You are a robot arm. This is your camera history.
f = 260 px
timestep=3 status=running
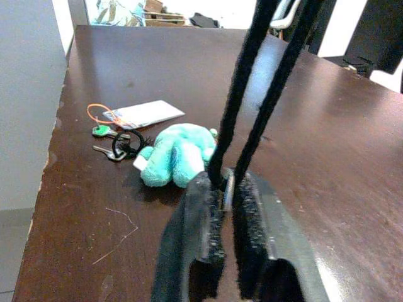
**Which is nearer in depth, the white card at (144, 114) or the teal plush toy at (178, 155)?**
the teal plush toy

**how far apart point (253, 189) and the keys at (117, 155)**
23.6cm

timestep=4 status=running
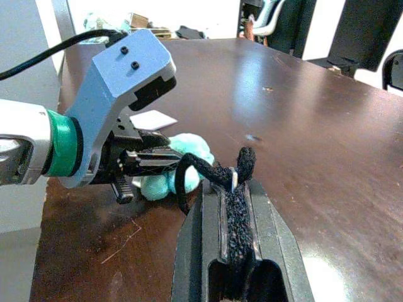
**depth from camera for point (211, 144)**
36.0cm

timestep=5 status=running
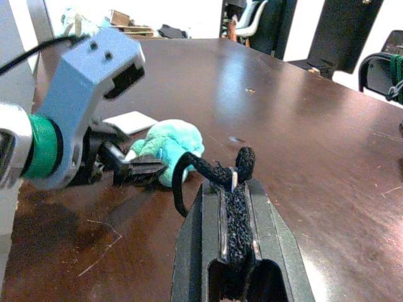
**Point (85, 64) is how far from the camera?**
16.8cm

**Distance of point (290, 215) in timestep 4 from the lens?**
25.1cm

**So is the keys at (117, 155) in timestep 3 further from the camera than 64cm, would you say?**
no

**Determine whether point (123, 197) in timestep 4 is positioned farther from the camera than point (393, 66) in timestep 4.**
no

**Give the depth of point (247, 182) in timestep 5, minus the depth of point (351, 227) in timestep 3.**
-14.4cm

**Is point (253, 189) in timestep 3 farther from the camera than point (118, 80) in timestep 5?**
no

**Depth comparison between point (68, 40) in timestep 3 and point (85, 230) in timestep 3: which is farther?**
point (68, 40) in timestep 3

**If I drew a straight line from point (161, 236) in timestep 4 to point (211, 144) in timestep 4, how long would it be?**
16.4cm

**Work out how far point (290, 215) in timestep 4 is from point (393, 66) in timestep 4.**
96.7cm

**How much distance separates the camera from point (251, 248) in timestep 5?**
6.8cm

